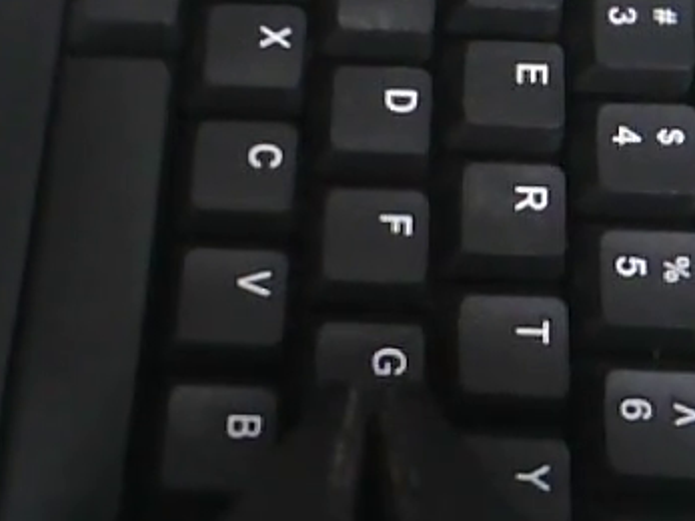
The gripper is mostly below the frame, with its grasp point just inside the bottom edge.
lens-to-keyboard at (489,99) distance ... 0.14m
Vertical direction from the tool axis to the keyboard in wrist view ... Up
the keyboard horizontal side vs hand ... Right
